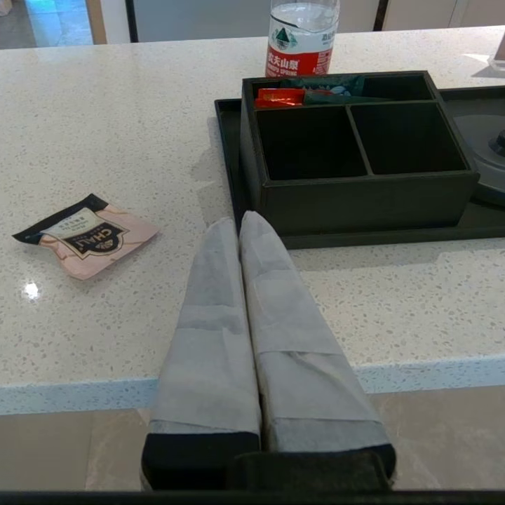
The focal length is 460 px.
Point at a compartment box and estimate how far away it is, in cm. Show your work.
Position in the image: (355, 167)
Endpoints: (356, 103), (362, 230)
Size in the image = √((362 − 356)² + (230 − 103)²) = 127 px
Real size ≈ 10.8 cm
Distance from the camera = focal length × real size ÷ size in the image = 460 × 10.8 ÷ 127 = 39.1 cm
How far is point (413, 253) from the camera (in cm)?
37.0
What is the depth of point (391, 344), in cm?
31.1
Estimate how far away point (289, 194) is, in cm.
34.0
